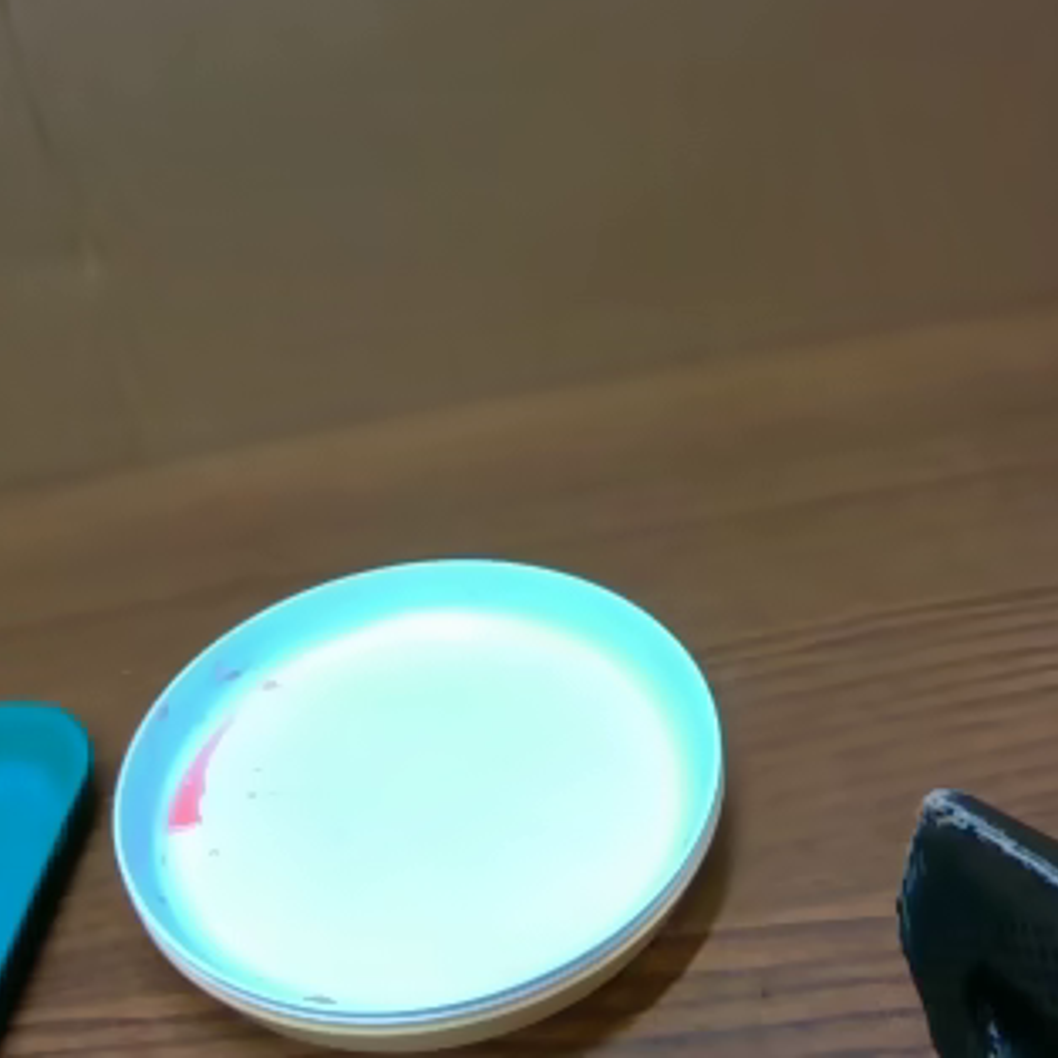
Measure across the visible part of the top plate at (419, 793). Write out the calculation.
Real span ≈ 18.1 cm
Edges: (116, 795), (719, 795)
Span in pixels = 719 - 116 = 603 px
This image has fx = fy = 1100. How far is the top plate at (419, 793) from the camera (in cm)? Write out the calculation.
Distance from the camera = focal length * real span / span in pixels = 1100 * 18.1 / 603 = 33.0 cm
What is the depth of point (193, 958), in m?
0.281
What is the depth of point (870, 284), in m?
0.597
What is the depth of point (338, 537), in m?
0.520
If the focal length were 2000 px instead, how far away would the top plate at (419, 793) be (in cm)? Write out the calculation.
Distance from the camera = focal length * real span / span in pixels = 2000 * 18.1 / 603 = 60.0 cm
